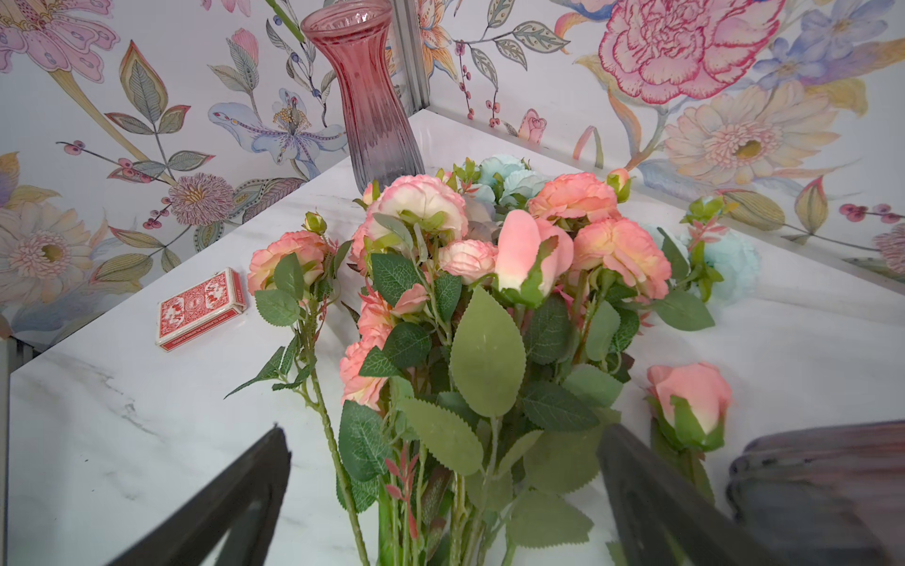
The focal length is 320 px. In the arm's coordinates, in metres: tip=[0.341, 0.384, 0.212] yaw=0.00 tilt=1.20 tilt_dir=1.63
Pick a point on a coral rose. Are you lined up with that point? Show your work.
Coral rose: at (614, 244)
Spot straight below the gripper: (471, 514)
Gap right in the image ~ 0.119 m
Gap up in the image ~ 0.148 m
Image right, in the arm's axes = (cos(yaw), sin(yaw)) = (cos(0.00), sin(0.00)) = (1.000, 0.000)
Image up, in the arm's axes = (-sin(yaw), cos(yaw)) = (0.000, 1.000)
Move = gap right * image right + gap up * image up = 0.119 * (1.000, 0.000) + 0.148 * (0.000, 1.000) = (0.119, 0.148) m
Goal = tip + move = (0.341, 0.384) + (0.119, 0.148) = (0.460, 0.532) m
Distance to move = sqrt(0.119**2 + 0.148**2) = 0.190 m
Lined up (within 0.02 m)? 0.190 >= 0.02, so no
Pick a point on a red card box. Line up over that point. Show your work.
Red card box: at (202, 307)
Spot straight below the gripper: (471, 514)
Gap right in the image ~ -0.316 m
Gap up in the image ~ 0.195 m
Image right, in the arm's axes = (cos(yaw), sin(yaw)) = (cos(0.00), sin(0.00)) = (1.000, 0.000)
Image up, in the arm's axes = (-sin(yaw), cos(yaw)) = (0.000, 1.000)
Move = gap right * image right + gap up * image up = -0.316 * (1.000, 0.000) + 0.195 * (0.000, 1.000) = (-0.316, 0.195) m
Goal = tip + move = (0.341, 0.384) + (-0.316, 0.195) = (0.025, 0.579) m
Distance to move = sqrt((-0.316)**2 + 0.195**2) = 0.371 m
Lined up already (within 0.02 m)? 0.371 >= 0.02, so no
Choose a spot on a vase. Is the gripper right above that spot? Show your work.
Vase: at (347, 28)
Spot straight below the gripper: (471, 514)
Gap right in the image ~ -0.093 m
Gap up in the image ~ 0.343 m
Image right, in the arm's axes = (cos(yaw), sin(yaw)) = (cos(0.00), sin(0.00)) = (1.000, 0.000)
Image up, in the arm's axes = (-sin(yaw), cos(yaw)) = (0.000, 1.000)
Move = gap right * image right + gap up * image up = -0.093 * (1.000, 0.000) + 0.343 * (0.000, 1.000) = (-0.093, 0.343) m
Goal = tip + move = (0.341, 0.384) + (-0.093, 0.343) = (0.248, 0.727) m
Distance to move = sqrt((-0.093)**2 + 0.343**2) = 0.355 m
Lined up (within 0.02 m)? 0.355 >= 0.02, so no
